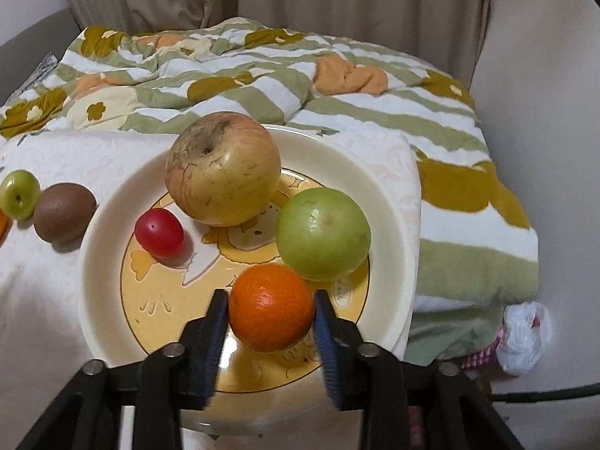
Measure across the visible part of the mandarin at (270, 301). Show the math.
True size: about 3.6 cm
Edge pixels: (267, 263), (275, 351)
Apparent size = sqrt((275 - 267)^2 + (351 - 263)^2) = 88 px
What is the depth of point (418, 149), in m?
0.468
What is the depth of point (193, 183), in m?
0.139
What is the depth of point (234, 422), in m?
0.095
